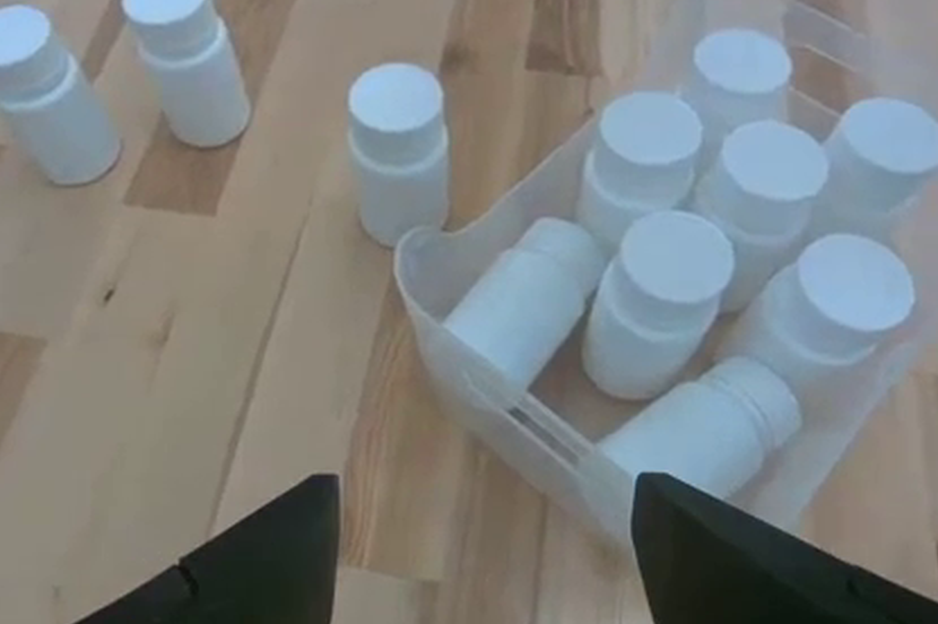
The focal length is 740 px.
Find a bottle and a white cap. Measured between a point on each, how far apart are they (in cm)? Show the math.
Bottle: pixel (41, 91), depth ≈ 30.6 cm
White cap: pixel (398, 98), depth ≈ 27.4 cm
Difference across the image ≈ 15.2 cm
Depth difference = 30.6 - 27.4 = 3.2 cm
Total distance = sqrt(difference across the image^2 + depth difference^2) = sqrt(15.2^2 + 3.2^2) = 15.5 cm
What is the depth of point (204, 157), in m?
0.356
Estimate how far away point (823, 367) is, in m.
0.236
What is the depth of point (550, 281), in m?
0.270
